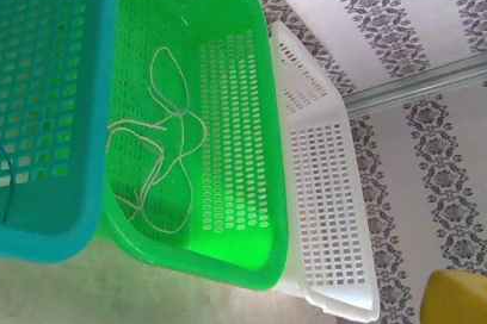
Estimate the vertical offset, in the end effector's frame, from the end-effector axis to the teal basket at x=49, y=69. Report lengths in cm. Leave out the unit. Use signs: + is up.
-3.1
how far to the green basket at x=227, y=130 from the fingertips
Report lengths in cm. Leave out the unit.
44.1
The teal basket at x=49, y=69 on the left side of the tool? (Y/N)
Y
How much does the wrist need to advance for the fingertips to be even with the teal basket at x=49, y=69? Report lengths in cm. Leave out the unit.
21.5
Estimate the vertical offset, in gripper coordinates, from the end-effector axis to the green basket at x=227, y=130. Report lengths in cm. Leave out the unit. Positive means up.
-17.1
